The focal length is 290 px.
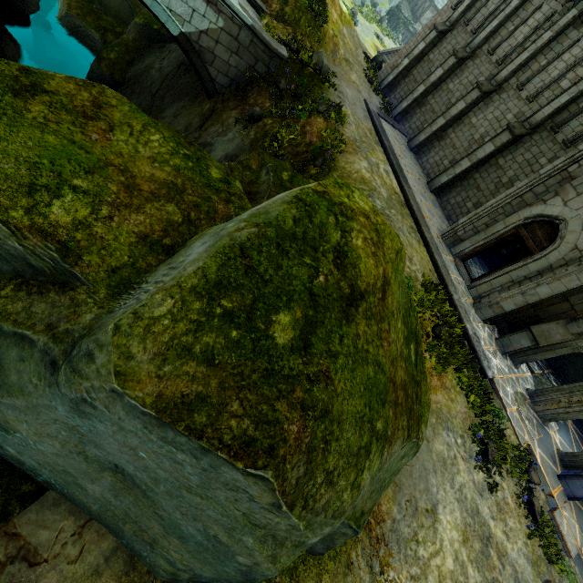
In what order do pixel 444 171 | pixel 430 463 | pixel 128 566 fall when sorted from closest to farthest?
1. pixel 128 566
2. pixel 430 463
3. pixel 444 171

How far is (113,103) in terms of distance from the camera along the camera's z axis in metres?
3.87

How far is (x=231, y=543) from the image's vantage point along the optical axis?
2549 mm

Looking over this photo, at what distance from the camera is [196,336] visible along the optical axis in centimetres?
221

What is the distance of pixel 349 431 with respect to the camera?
258 centimetres

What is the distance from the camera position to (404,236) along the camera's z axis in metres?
11.3

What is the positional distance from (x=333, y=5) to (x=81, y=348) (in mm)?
24393

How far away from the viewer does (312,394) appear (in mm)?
2238

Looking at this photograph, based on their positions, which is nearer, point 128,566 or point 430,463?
point 128,566

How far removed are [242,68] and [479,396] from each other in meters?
16.0

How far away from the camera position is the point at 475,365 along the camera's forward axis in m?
10.1

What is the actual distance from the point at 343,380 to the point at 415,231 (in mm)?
11968

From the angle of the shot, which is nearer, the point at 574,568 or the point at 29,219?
the point at 29,219

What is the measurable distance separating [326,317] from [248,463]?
4.16 ft

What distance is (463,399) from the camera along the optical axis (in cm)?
912

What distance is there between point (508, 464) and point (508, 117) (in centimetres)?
1586

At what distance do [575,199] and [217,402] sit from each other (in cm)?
1444

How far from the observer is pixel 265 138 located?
12711mm

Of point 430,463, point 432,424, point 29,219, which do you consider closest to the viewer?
point 29,219

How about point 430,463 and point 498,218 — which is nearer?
point 430,463

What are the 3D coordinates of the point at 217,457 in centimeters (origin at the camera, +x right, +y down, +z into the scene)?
(-51, 115, 201)

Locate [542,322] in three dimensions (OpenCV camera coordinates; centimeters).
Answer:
(999, 125, 1160)

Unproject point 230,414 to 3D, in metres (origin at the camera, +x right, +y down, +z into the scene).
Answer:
(-0.44, 0.87, 2.07)
